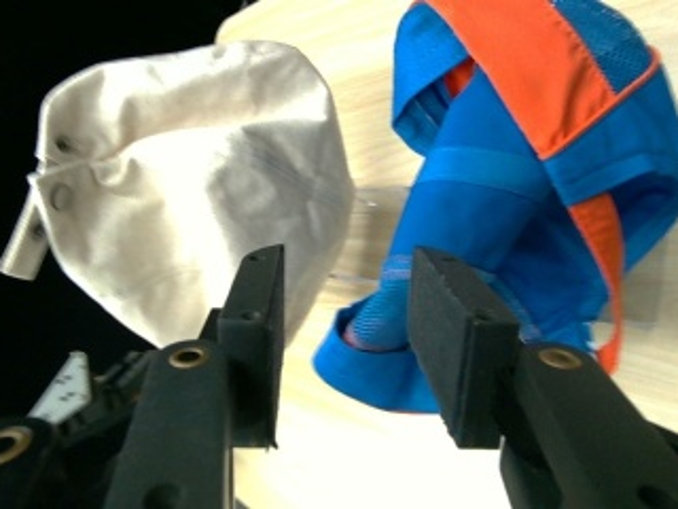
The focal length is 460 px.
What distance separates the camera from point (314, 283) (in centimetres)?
28.0

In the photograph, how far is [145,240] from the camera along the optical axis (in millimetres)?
238

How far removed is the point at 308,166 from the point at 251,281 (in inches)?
6.96

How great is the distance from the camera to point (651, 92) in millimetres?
176

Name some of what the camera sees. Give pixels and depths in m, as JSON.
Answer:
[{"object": "cream cap", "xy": [198, 181], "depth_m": 0.224}, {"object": "blue cap", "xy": [537, 160], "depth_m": 0.171}]

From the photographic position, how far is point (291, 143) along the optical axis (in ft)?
0.806

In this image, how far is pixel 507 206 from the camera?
0.568 ft

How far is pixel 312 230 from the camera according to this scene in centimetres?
26.2

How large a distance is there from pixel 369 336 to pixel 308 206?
0.096 metres

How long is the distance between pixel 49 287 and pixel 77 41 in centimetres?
61.7

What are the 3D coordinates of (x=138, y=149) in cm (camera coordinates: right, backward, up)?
(-10.4, -23.1, 5.4)

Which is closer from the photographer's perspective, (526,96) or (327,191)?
(526,96)

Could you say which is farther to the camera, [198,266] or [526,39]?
[198,266]

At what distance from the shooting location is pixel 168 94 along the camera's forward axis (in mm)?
231

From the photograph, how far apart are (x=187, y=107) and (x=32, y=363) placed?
1.136m

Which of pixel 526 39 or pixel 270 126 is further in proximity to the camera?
pixel 270 126

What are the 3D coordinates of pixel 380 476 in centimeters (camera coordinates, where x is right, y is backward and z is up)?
(3.2, -36.7, -17.6)

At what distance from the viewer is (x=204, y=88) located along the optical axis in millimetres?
235
